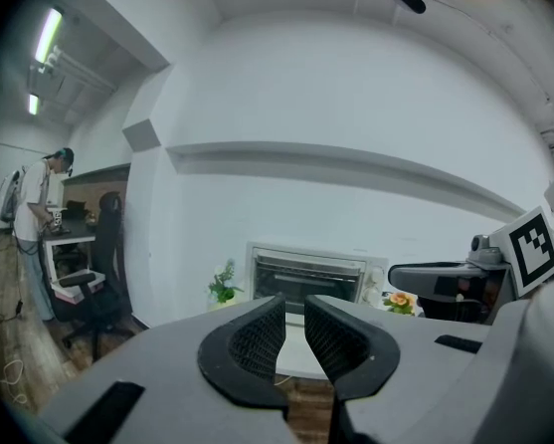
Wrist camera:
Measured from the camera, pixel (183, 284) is 1036mm away.
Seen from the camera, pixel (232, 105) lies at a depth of 756mm.
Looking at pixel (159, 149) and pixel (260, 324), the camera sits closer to pixel (260, 324).
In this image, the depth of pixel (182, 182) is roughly 1011mm.
